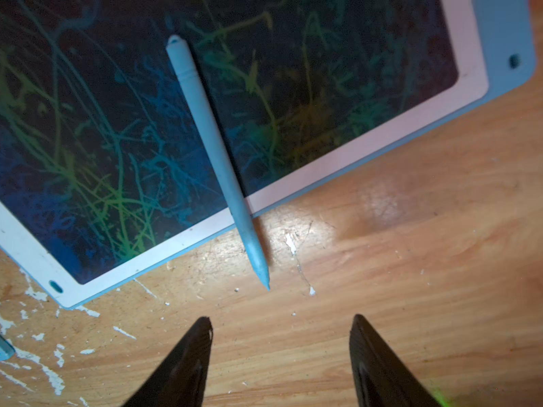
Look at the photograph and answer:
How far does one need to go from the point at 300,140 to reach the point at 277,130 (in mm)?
12

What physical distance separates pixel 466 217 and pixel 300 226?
3.30 inches

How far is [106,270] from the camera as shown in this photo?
0.495ft

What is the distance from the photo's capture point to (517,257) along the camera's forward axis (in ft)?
0.373

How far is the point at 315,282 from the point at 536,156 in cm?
11.9

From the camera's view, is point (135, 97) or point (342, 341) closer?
point (135, 97)

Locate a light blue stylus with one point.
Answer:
[216,155]

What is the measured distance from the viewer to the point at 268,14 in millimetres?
88

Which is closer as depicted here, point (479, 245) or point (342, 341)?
point (479, 245)

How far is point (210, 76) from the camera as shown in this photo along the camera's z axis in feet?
0.326

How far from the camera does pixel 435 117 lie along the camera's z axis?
0.311ft

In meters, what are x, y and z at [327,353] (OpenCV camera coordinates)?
(0.039, 0.097, 0.158)

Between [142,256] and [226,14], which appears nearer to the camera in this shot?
[226,14]

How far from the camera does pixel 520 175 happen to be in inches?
3.91

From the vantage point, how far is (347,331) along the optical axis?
0.485ft

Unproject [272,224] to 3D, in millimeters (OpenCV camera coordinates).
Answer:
(1, 11, 127)

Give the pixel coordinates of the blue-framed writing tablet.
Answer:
(368, 147)

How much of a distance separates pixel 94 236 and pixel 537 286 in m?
0.252

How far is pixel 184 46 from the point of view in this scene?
3.75 inches
